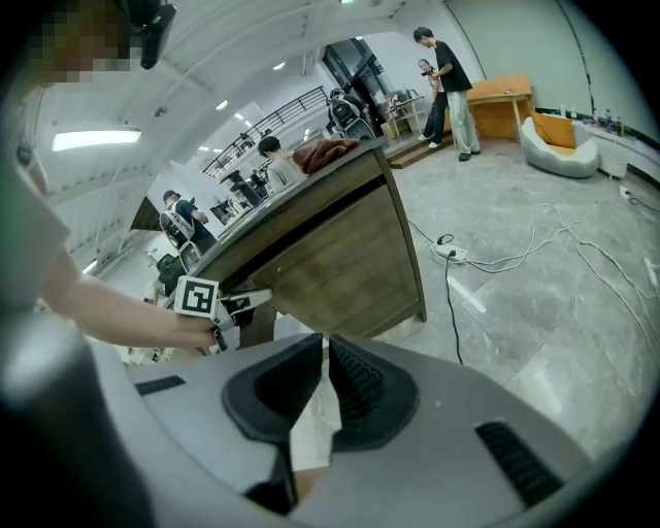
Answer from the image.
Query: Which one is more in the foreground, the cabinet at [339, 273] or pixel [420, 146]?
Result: the cabinet at [339, 273]
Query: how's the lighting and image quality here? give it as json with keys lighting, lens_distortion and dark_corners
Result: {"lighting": "bright indoor", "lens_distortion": "strong fisheye", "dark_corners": true}
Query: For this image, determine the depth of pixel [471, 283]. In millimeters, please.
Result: approximately 635 mm
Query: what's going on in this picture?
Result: a tilted fisheye view from a gripper shows its black jaws holding something pale near a wooden desk, with several people around a bright room with cables on the floor.
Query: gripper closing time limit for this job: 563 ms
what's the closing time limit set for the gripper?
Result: the gripper's closing time limit is 563 ms.
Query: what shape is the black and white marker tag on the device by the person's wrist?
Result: roughly square
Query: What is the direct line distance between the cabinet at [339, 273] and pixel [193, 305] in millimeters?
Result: approximately 327 mm
